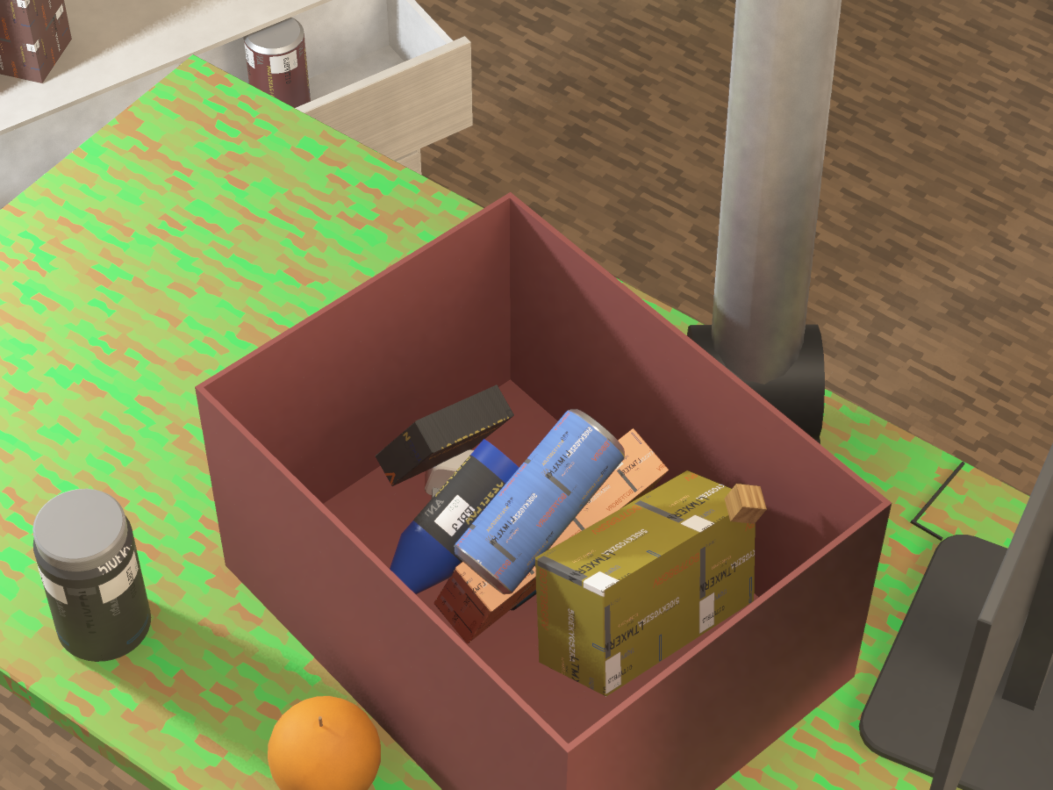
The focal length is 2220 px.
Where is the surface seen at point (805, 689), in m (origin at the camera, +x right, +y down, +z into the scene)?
(0.206, 0.217, 1.637)

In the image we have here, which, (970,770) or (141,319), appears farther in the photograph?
(141,319)

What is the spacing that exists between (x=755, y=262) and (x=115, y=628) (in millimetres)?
551

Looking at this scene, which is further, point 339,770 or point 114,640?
point 114,640

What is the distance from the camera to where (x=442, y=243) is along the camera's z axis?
1689 mm

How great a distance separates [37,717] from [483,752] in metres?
1.249

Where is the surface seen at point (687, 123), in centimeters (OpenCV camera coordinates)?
(23.9, -40.3, 329.4)

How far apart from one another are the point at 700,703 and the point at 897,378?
153.6 cm

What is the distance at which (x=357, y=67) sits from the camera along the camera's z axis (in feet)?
8.404

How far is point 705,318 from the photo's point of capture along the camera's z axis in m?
3.046

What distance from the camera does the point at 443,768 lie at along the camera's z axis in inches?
63.13

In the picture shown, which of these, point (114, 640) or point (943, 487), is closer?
point (114, 640)

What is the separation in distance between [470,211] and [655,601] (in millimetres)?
567

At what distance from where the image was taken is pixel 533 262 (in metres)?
1.741

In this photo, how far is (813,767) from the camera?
5.396 feet

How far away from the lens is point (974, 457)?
289.1 centimetres

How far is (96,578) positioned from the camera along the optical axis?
5.297 feet
